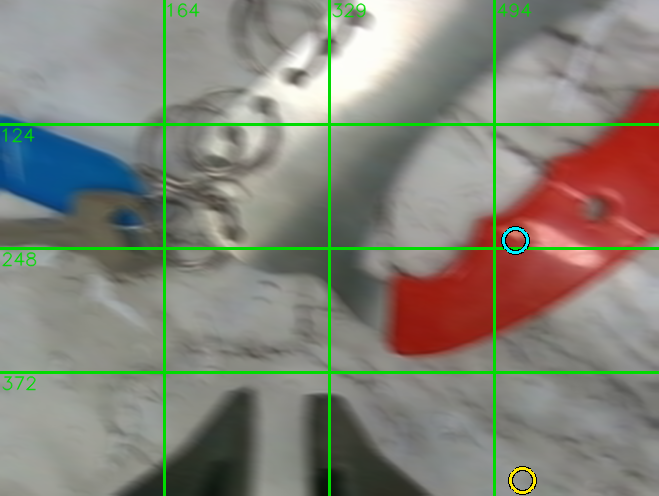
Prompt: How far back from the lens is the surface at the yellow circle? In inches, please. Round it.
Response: Approximately 7 in.

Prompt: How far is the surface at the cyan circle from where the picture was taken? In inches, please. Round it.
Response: I'd say 7 in.

